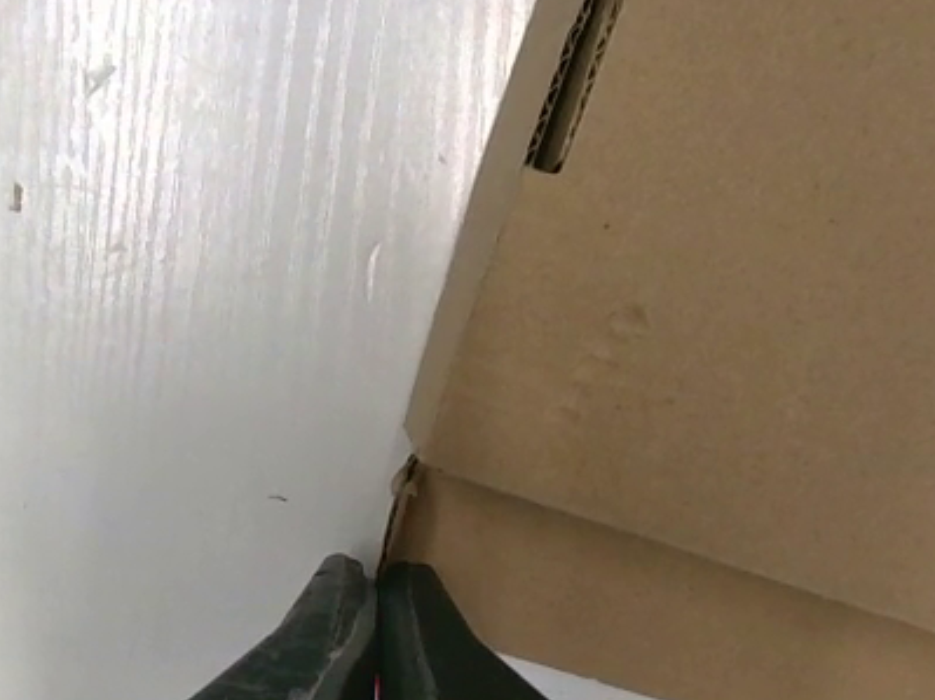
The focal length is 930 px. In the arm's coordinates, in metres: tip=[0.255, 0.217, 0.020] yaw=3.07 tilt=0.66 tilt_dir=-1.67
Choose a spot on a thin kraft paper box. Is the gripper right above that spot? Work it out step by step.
Thin kraft paper box: pixel (781, 420)
Spot straight below the gripper: (379, 561)
Gap right in the picture ≈ 0.055 m
Gap up in the picture ≈ 0.029 m
Picture right, in the arm's axes = (cos(yaw), sin(yaw)) = (cos(3.07), sin(3.07)) = (-0.997, 0.072)
Picture up, in the arm's axes = (-sin(yaw), cos(yaw)) = (-0.072, -0.997)
Move = gap right × picture right + gap up × picture up = 0.055 × (-0.997, 0.072) + 0.029 × (-0.072, -0.997) = (-0.057, -0.025) m
Target = tip + move = (0.255, 0.217) + (-0.057, -0.025) = (0.198, 0.192) m
Length of the move = √((-0.057)² + (-0.025)²) = 0.062 m
Lined up (within 0.02 m)? 0.062 ≥ 0.02, so no
